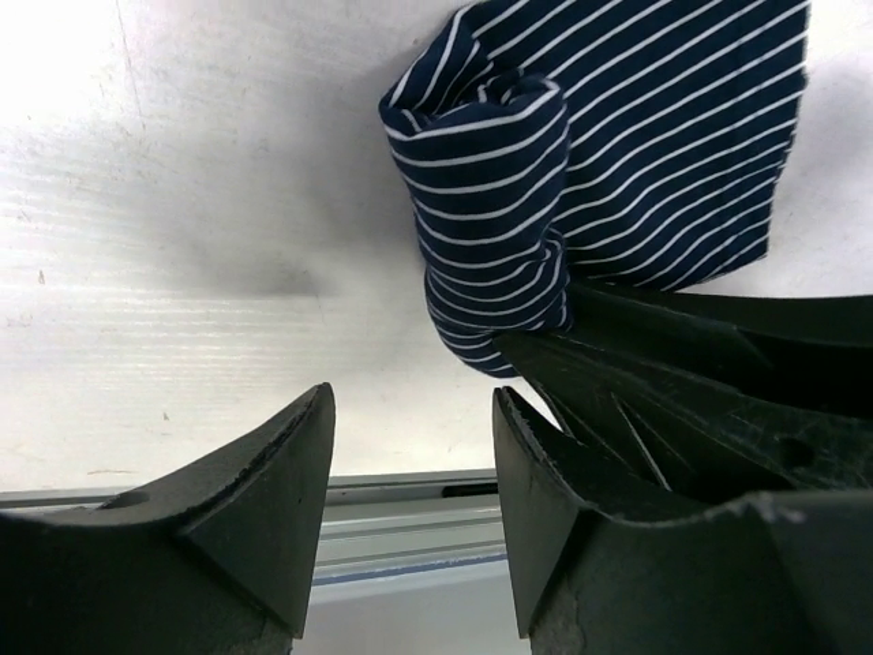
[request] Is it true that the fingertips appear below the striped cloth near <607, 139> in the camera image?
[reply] yes
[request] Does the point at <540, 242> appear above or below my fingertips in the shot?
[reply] above
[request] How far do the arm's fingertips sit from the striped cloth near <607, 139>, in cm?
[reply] 9.3
